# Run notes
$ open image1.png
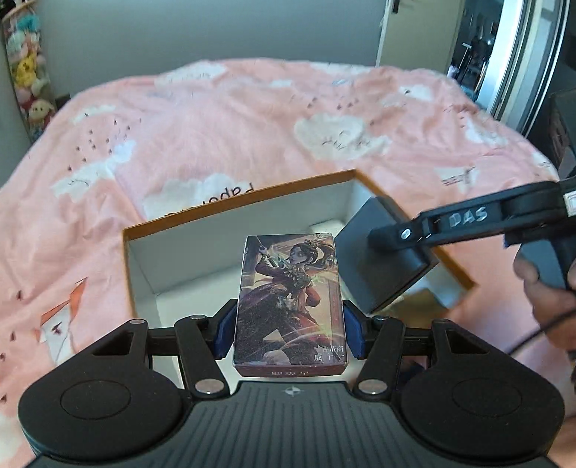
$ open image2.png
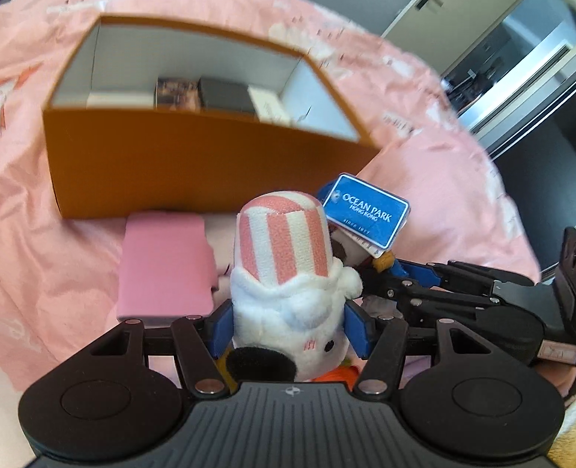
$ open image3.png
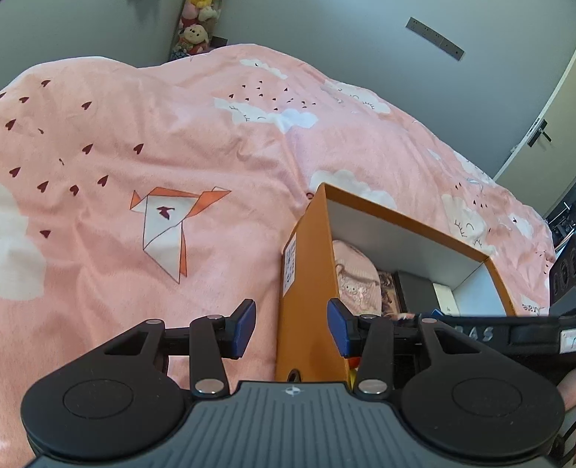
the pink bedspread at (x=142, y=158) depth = 295 millimetres
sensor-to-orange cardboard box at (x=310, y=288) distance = 212 millimetres
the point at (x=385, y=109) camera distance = 905 millimetres
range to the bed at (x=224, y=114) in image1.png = 454 millimetres
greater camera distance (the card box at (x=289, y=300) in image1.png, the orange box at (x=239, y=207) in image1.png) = the orange box
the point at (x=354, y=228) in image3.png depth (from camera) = 313 millimetres
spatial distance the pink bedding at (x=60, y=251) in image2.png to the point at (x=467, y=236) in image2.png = 399 millimetres
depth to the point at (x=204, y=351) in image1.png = 78 millimetres
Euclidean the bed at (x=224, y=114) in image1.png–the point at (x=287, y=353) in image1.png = 444 millimetres
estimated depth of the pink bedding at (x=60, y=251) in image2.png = 174 millimetres
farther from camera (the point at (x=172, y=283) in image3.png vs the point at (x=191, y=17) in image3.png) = the point at (x=191, y=17) in image3.png
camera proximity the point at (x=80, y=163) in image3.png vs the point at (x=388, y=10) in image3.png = the point at (x=80, y=163) in image3.png
